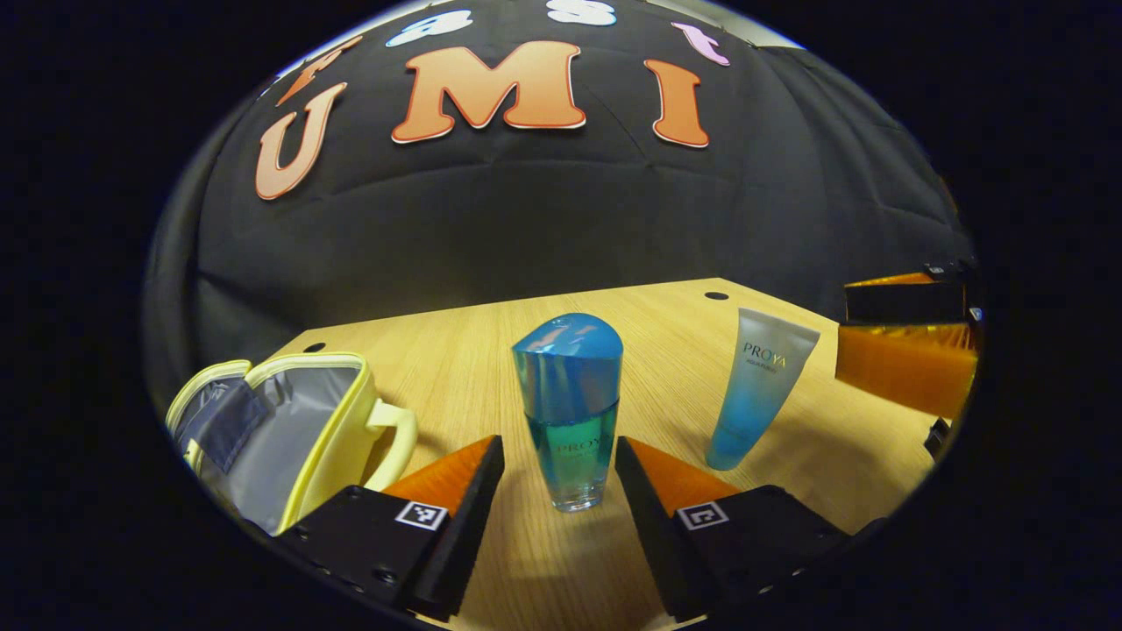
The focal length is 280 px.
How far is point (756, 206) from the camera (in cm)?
60.7
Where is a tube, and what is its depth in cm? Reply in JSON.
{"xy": [756, 385], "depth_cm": 14.0}
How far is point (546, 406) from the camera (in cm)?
10.1
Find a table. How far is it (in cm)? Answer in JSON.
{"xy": [492, 350], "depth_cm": 38.6}
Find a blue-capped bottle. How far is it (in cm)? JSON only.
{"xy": [568, 412], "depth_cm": 10.1}
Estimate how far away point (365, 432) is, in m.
0.181
